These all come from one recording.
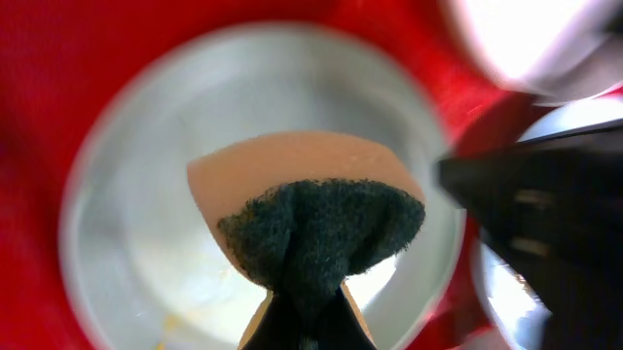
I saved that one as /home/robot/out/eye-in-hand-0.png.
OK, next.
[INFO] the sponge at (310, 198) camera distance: 0.080 m.
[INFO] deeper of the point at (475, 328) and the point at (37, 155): The point at (475, 328).
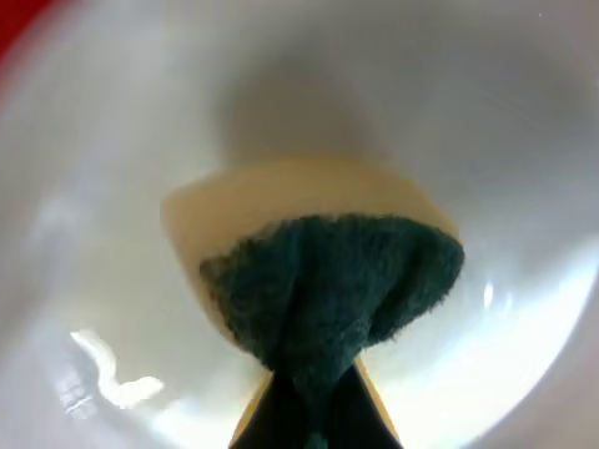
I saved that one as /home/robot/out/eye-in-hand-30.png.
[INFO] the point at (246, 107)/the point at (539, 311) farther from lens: The point at (539, 311).
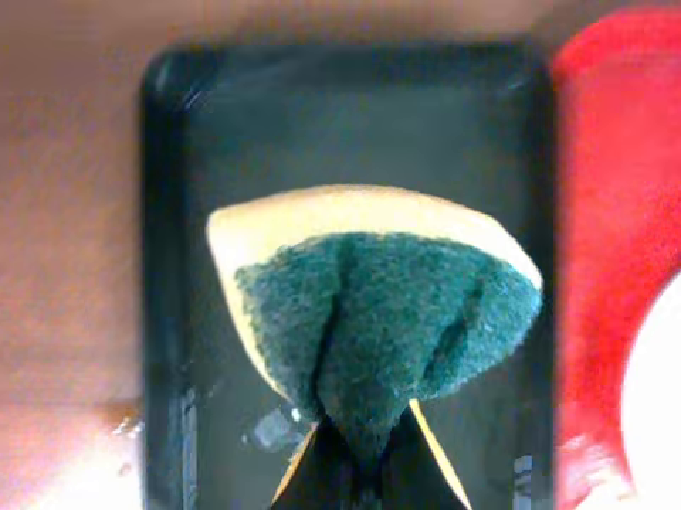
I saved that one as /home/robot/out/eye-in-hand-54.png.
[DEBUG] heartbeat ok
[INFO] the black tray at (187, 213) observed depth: 0.240 m.
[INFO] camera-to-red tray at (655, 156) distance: 0.218 m.
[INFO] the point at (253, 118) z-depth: 0.238 m.
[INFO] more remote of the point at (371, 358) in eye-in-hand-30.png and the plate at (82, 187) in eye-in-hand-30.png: The point at (371, 358) in eye-in-hand-30.png.
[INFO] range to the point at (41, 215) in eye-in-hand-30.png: 0.091 m.
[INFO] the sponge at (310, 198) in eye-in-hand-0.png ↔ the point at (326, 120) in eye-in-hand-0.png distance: 0.091 m.
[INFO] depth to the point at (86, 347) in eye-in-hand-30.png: 0.106 m.
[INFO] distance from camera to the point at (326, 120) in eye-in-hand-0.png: 0.164 m.
